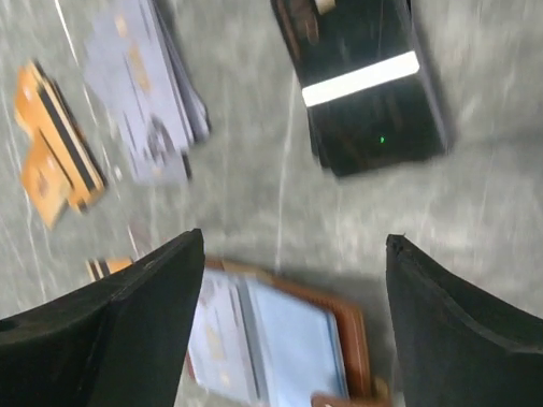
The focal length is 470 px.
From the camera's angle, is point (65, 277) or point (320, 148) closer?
point (320, 148)

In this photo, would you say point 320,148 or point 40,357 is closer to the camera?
point 40,357

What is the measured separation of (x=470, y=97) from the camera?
168mm

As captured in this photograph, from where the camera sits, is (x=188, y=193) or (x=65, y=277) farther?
(x=65, y=277)

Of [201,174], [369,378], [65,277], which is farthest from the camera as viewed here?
[65,277]

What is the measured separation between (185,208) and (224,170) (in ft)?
0.161

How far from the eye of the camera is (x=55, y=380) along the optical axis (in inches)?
2.68

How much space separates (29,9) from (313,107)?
0.247 m

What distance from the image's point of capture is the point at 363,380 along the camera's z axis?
22.7 cm

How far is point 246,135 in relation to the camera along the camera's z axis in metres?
0.245

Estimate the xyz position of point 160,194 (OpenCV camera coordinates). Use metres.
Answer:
(-0.071, -0.006, 0.309)

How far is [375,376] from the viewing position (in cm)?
24.5

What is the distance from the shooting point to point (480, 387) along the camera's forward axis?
0.211 feet

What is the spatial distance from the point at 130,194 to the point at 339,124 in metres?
0.186

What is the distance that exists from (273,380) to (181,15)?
0.213 meters

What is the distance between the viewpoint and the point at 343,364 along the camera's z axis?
0.229 metres

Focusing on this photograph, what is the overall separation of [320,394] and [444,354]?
0.565ft

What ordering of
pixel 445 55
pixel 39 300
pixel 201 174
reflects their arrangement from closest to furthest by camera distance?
pixel 445 55
pixel 201 174
pixel 39 300

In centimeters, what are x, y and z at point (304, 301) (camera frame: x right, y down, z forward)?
(1.7, 4.9, 23.8)

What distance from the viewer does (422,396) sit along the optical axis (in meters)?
0.098

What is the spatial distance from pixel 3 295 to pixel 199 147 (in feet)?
1.367

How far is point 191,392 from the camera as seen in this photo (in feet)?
1.210

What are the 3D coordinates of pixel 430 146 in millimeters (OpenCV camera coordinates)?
(62, -22, 176)
